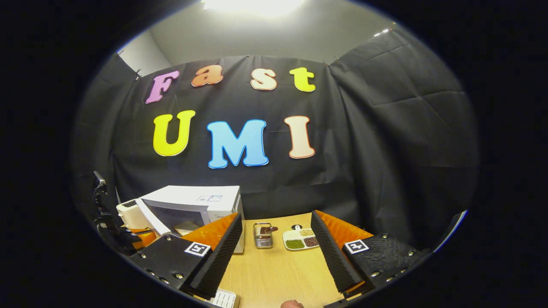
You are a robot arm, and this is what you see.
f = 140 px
The camera is separated from the surface at (197, 135) by 703mm.
The straight-line distance between the surface at (177, 93) and the surface at (376, 226) is 1588mm.
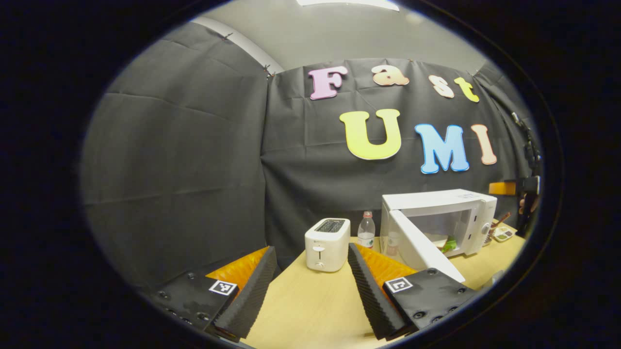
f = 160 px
The camera is separated from the surface at (326, 197) by 821mm.
The straight-line distance between the surface at (441, 165) and the surface at (275, 281) is 1028mm.
